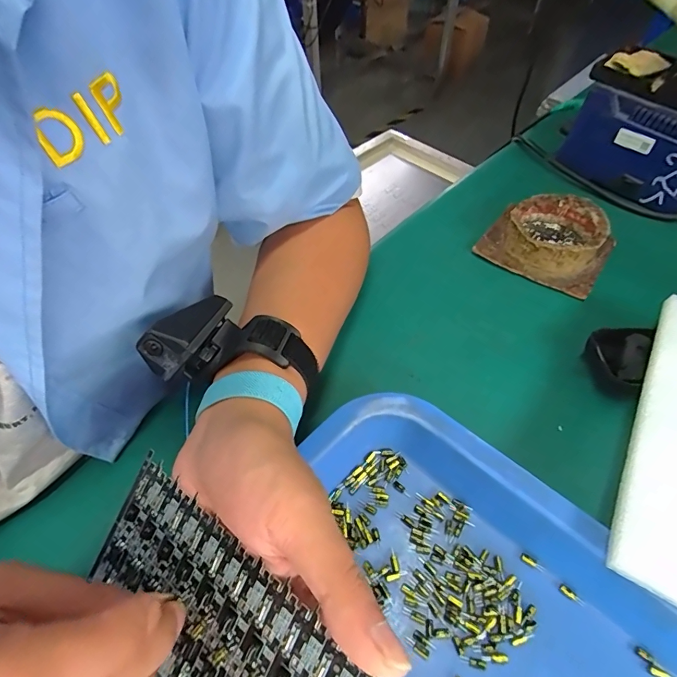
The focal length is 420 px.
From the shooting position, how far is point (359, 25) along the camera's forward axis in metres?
2.152

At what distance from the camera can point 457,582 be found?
0.772 feet

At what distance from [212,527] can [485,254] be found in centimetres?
33.8

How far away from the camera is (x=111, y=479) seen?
0.304m

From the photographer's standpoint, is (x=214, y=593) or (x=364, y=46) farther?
(x=364, y=46)

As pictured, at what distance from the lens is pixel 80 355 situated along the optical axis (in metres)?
0.247

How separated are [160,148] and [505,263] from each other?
1.033 ft

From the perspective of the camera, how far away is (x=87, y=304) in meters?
0.232

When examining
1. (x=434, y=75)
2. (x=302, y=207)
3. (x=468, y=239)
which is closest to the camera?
(x=302, y=207)

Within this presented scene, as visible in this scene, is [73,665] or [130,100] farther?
[130,100]

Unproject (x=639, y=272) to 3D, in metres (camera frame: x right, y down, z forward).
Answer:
(0.307, -0.067, 0.424)

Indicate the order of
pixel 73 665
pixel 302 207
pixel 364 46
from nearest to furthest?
pixel 73 665 < pixel 302 207 < pixel 364 46

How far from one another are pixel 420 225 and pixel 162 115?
315mm

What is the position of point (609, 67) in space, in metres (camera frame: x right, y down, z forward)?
(0.274, -0.274, 0.420)

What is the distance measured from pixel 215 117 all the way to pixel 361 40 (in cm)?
243.9

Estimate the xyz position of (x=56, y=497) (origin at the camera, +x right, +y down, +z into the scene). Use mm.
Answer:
(-196, 111, 289)

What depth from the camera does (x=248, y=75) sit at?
228 millimetres

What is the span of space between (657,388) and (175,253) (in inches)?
12.38

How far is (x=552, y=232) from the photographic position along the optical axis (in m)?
0.422

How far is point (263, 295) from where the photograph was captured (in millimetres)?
350

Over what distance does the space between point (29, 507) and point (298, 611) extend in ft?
0.738

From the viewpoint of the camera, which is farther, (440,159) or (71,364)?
(440,159)

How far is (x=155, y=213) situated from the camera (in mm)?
232
